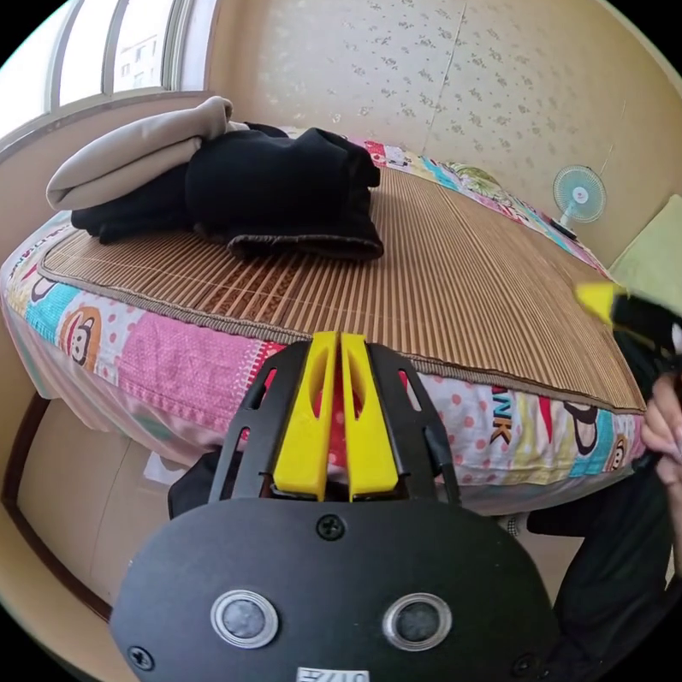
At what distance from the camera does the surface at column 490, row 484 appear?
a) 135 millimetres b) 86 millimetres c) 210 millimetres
c) 210 millimetres
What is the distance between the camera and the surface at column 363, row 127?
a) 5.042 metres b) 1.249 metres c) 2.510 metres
b) 1.249 metres
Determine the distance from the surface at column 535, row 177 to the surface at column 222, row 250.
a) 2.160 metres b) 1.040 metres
a) 2.160 metres
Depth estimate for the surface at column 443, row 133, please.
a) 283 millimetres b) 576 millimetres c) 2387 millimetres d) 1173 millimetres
d) 1173 millimetres
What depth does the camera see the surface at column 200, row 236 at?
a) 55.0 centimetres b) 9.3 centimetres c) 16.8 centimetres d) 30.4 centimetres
d) 30.4 centimetres
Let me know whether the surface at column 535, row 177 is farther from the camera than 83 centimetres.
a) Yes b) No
a) Yes
